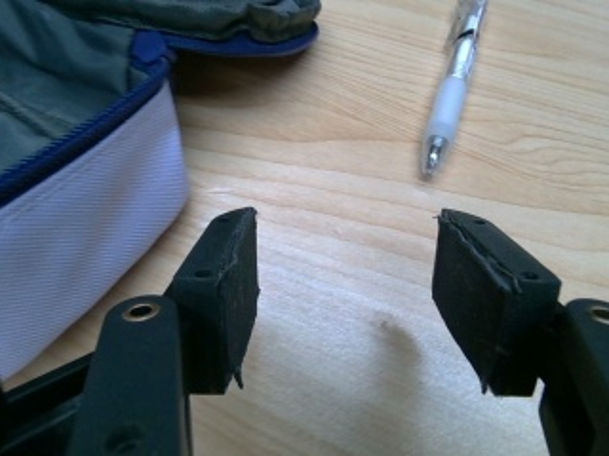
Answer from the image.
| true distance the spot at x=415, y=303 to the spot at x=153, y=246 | 3.2 inches. |
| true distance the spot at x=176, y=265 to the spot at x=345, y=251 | 2.1 inches. |
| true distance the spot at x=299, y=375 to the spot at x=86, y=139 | 3.0 inches. |
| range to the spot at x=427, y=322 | 4.7 inches. |
